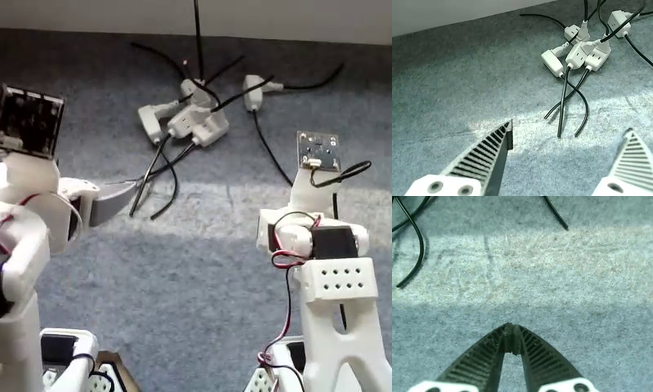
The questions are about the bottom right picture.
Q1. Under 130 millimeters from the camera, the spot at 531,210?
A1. no

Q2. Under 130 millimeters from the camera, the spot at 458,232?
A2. no

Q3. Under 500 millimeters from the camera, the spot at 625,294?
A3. yes

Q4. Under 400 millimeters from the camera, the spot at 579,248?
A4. yes

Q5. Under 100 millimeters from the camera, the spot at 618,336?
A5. no

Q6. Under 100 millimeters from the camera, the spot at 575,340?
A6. no

